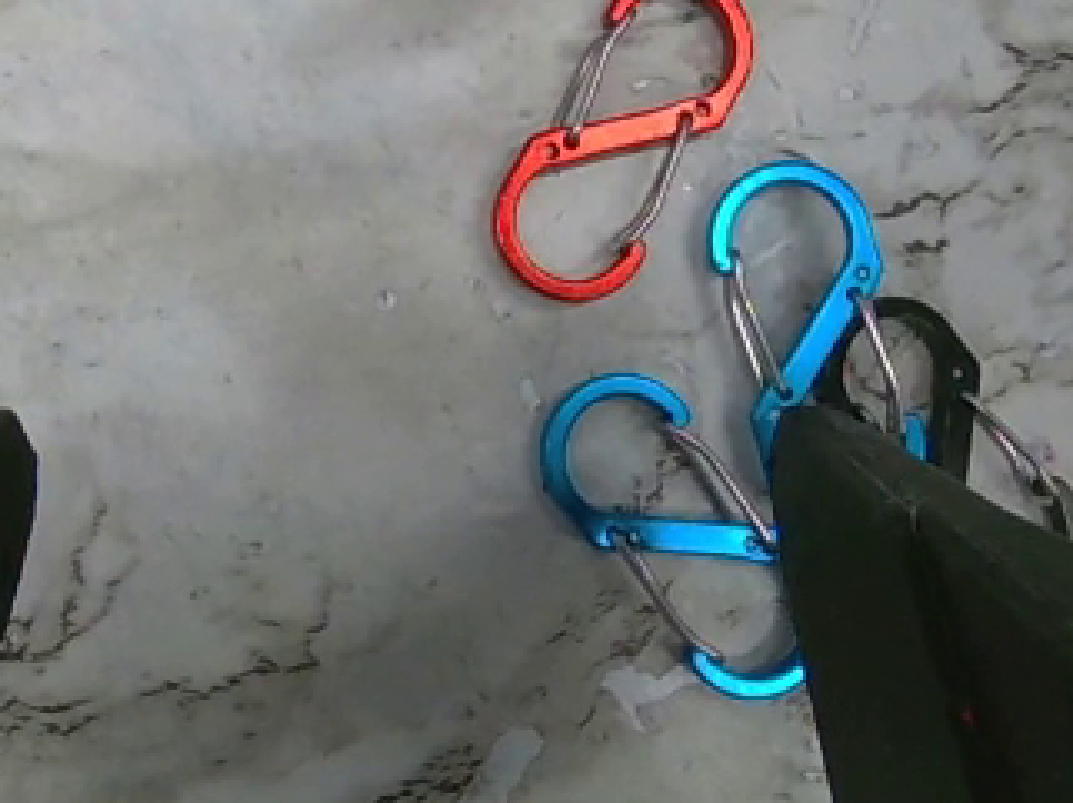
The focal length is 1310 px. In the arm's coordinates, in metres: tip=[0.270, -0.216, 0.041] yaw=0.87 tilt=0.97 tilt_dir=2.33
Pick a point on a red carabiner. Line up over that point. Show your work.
Red carabiner: at (581, 141)
Going straight down, the gripper lands at: (377, 432)
Error right in the image: about 0.028 m
Error up in the image: about 0.039 m
Image right, in the arm's axes = (cos(yaw), sin(yaw)) = (cos(0.87), sin(0.87)) = (0.645, 0.764)
Image up, in the arm's axes = (-sin(yaw), cos(yaw)) = (-0.764, 0.645)
Move = error right * image right + error up * image up = 0.028 * (0.645, 0.764) + 0.039 * (-0.764, 0.645) = (-0.012, 0.047) m
Goal = tip + move = (0.270, -0.216) + (-0.012, 0.047) = (0.258, -0.169) m
Distance to move = sqrt((-0.012)^2 + 0.047^2) = 0.049 m
Lined up already (within 0.02 m)? 0.049 >= 0.02, so no
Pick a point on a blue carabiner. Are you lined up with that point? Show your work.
Blue carabiner: at (611, 528)
Going straight down, the gripper lands at: (377, 432)
Error right in the image: about 0.032 m
Error up in the image: about -0.013 m
Image right, in the arm's axes = (cos(yaw), sin(yaw)) = (cos(0.87), sin(0.87)) = (0.645, 0.764)
Image up, in the arm's axes = (-sin(yaw), cos(yaw)) = (-0.764, 0.645)
Move = error right * image right + error up * image up = 0.032 * (0.645, 0.764) + (-0.013) * (-0.764, 0.645) = (0.031, 0.016) m
Goal = tip + move = (0.270, -0.216) + (0.031, 0.016) = (0.301, -0.200) m
Distance to move = sqrt(0.031^2 + 0.016^2) = 0.035 m
Lined up (within 0.02 m)? 0.035 >= 0.02, so no
